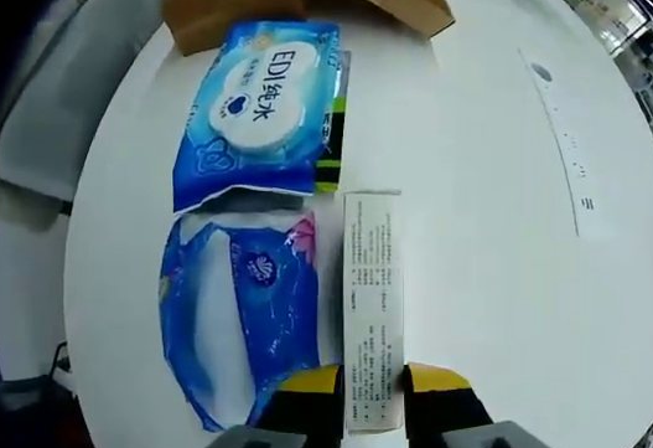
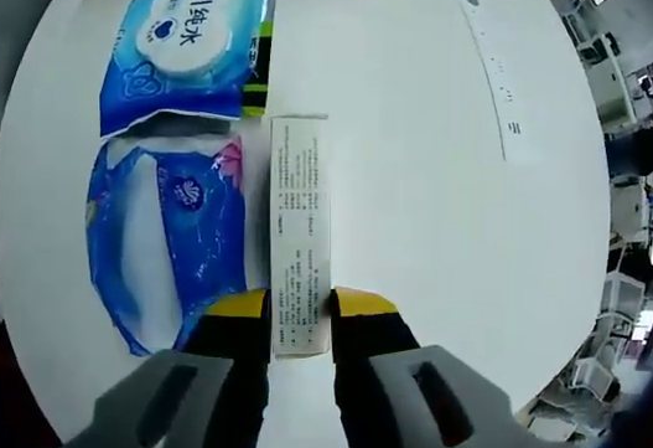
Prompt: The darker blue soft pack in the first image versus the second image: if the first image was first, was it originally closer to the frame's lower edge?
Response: Yes.

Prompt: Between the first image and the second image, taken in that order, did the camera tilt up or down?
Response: Down.

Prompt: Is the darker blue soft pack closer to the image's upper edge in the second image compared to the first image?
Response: Yes.

